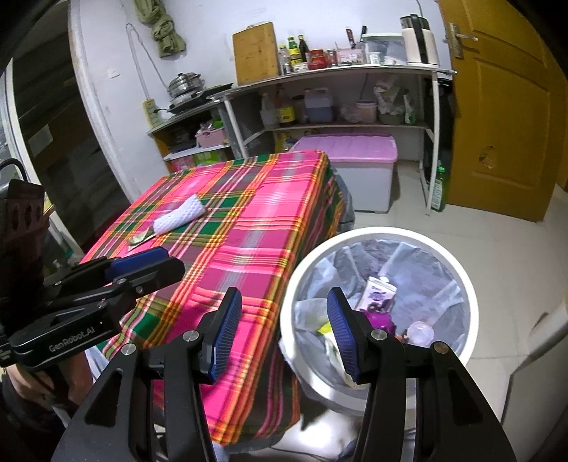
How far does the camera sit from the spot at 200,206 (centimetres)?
38.4 cm

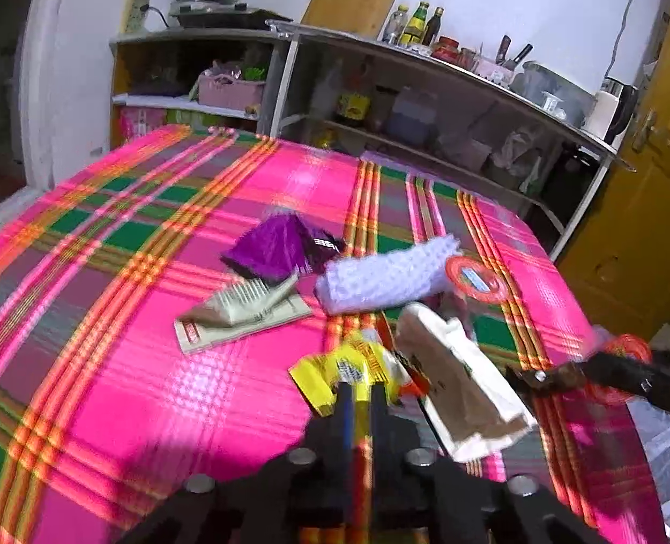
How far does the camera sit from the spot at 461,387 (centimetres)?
14.2 cm

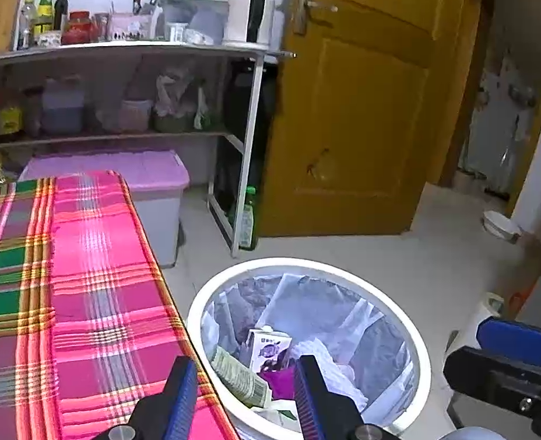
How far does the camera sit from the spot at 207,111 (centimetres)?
130.1 cm

